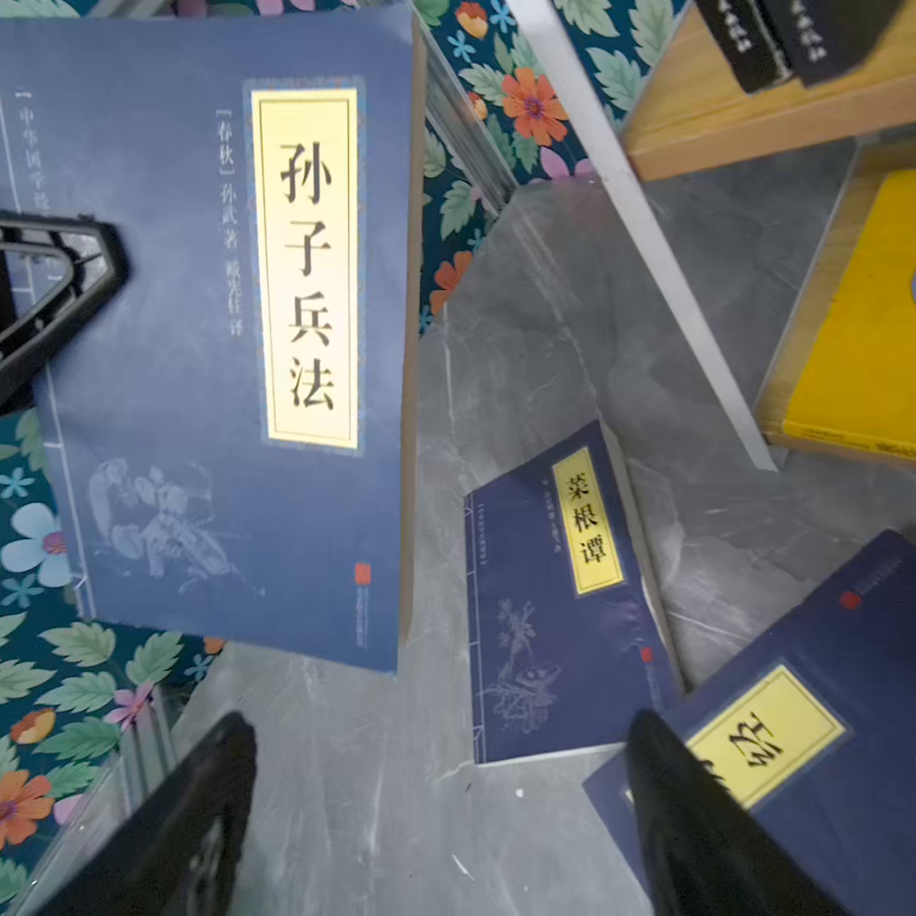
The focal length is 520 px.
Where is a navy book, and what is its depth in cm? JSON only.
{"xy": [569, 637], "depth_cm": 31.2}
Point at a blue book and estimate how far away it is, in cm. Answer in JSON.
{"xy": [224, 135], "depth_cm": 14.2}
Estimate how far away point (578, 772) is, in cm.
28.3
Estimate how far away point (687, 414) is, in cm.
34.8
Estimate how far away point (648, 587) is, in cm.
29.4
